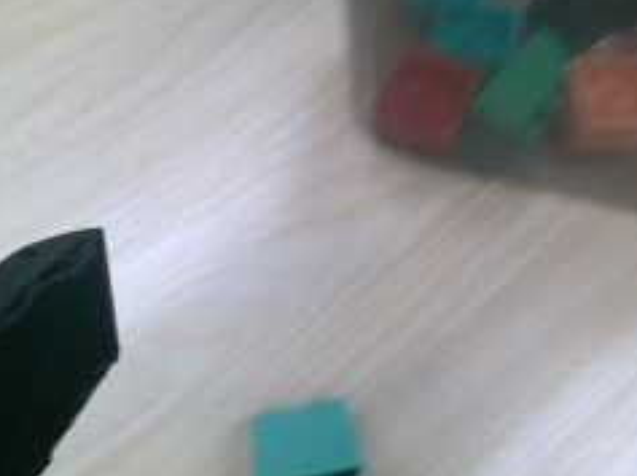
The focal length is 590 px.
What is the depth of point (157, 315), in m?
0.21
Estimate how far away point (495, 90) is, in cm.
18.3
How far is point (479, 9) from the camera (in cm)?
15.3
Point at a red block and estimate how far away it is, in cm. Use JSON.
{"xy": [434, 82], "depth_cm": 19.0}
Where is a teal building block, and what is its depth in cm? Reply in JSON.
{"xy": [307, 450], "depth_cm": 17.7}
